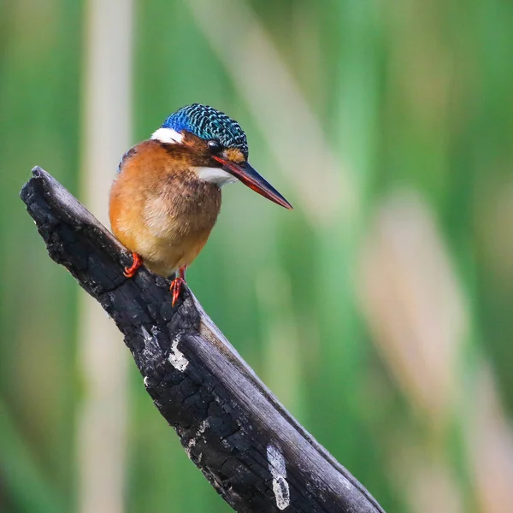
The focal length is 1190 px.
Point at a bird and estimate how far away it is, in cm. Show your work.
Location: (179, 189)
Edges: (126, 276), (225, 114)
Apparent size = sqrt((225 - 126)^2 + (276 - 114)^2) = 190 px
Physical size: about 7.1 cm
Depth = focal length * physical size / apparent size = 1190 * 7.1 / 190 = 44.5 cm
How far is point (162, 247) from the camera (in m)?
0.43
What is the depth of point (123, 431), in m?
0.59
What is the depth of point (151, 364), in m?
0.37
